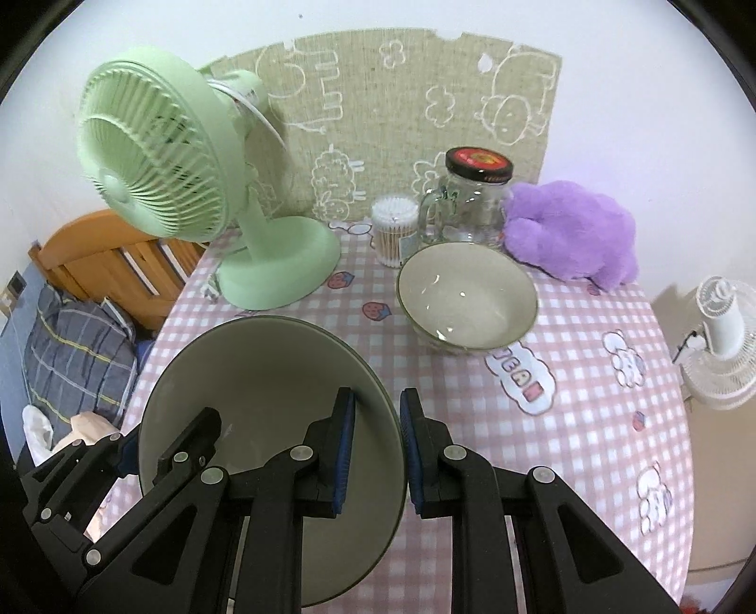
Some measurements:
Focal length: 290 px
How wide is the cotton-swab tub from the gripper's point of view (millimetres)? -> Best guess: 49 mm.
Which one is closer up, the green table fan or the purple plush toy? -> Should be the green table fan.
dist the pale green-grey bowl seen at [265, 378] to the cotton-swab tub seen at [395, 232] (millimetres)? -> Roughly 228 mm in a straight line.
